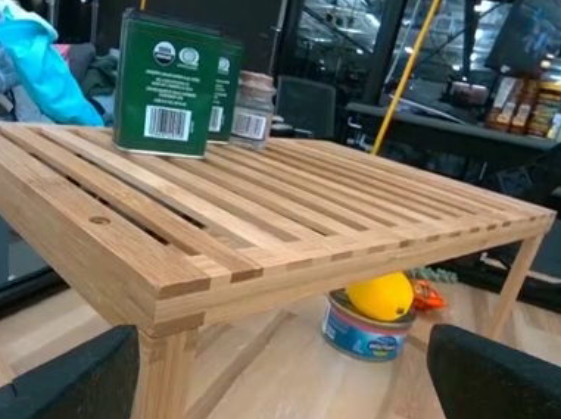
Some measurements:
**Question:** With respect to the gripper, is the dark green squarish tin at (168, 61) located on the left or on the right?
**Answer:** Left.

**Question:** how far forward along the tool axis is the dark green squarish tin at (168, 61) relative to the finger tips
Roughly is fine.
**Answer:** Approx. 22 centimetres.

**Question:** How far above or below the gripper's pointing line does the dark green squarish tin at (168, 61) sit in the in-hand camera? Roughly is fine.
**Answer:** Up: 7 centimetres.

